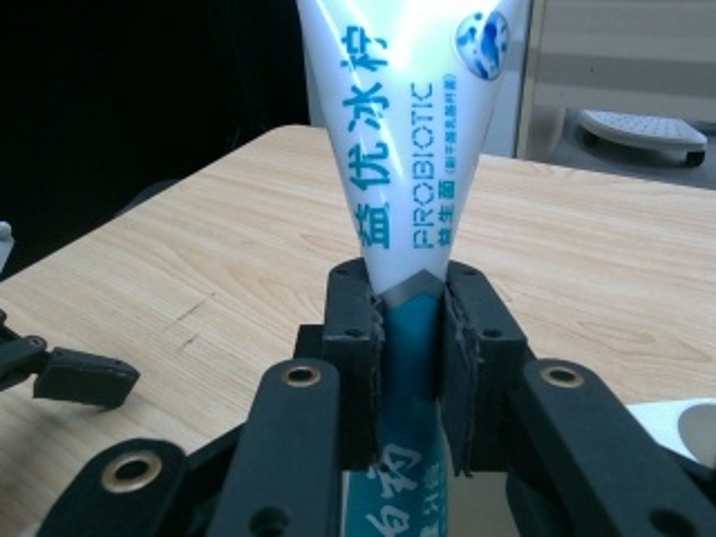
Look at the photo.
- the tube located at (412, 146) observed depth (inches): 3.2
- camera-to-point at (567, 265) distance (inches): 12.0
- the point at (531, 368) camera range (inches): 2.8
